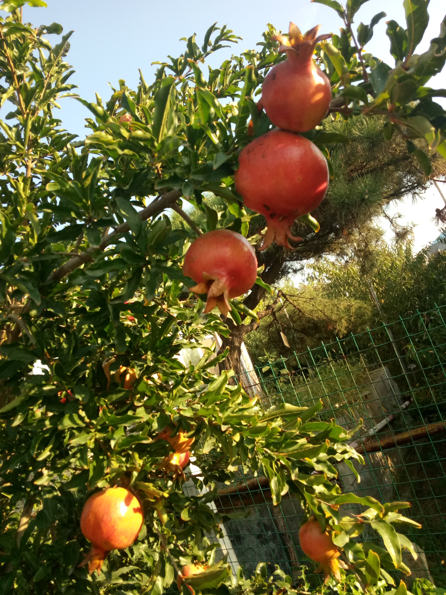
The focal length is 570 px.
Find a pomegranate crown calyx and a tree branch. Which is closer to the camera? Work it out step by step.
Pomegranate crown calyx: at (299, 38), depth ≈ 49.2 cm
Tree branch: at (114, 236), depth ≈ 61.1 cm
Comparison: 49.2 < 61.1
Closer: pomegranate crown calyx
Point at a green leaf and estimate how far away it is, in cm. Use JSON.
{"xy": [162, 108], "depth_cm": 56.3}
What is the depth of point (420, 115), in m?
0.48
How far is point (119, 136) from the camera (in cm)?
58.7
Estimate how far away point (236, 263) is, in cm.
51.2
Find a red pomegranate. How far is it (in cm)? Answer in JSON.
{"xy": [281, 181], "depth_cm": 47.2}
